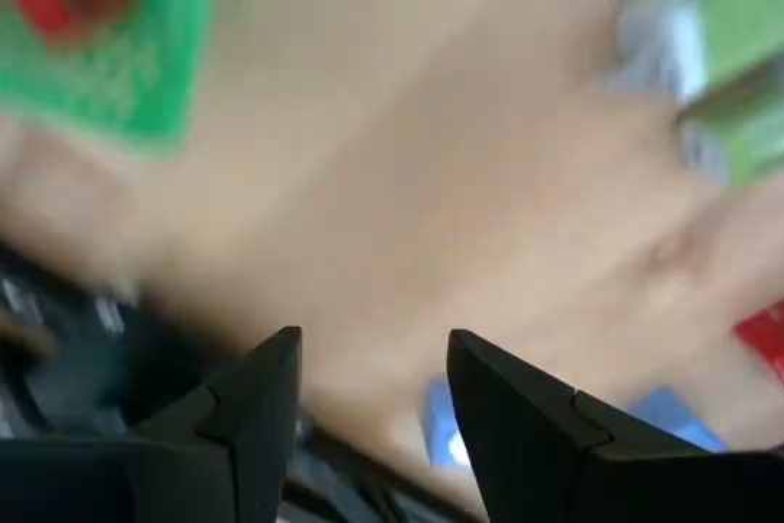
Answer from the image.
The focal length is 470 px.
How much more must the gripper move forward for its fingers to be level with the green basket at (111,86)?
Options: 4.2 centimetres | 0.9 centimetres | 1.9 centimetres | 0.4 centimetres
4.2 centimetres
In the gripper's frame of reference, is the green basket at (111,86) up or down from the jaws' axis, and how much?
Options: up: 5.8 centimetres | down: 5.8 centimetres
up: 5.8 centimetres
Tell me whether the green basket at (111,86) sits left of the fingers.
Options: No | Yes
Yes
